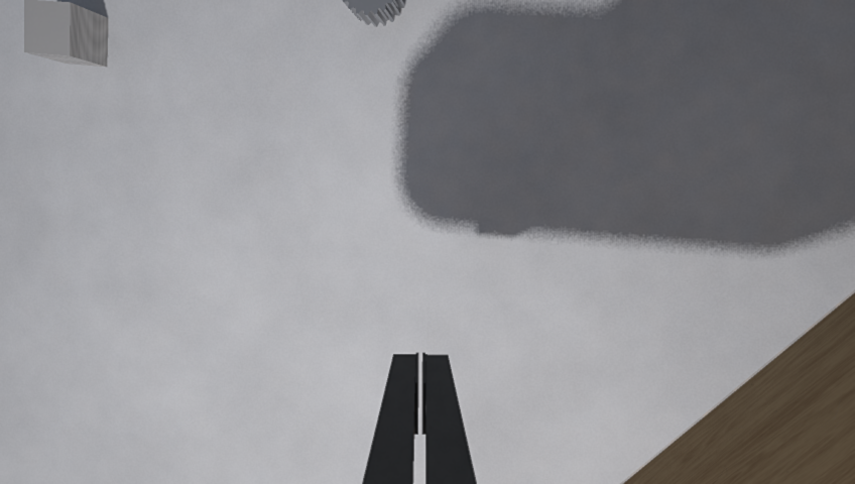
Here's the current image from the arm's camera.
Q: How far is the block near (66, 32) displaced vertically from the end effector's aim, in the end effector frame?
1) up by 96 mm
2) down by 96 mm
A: 1) up by 96 mm
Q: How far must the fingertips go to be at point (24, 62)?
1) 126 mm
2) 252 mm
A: 2) 252 mm
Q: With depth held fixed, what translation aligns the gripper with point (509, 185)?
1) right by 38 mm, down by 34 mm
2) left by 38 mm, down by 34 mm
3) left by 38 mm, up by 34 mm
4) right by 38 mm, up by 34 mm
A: 4) right by 38 mm, up by 34 mm
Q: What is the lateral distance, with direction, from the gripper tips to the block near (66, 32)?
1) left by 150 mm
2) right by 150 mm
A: 1) left by 150 mm
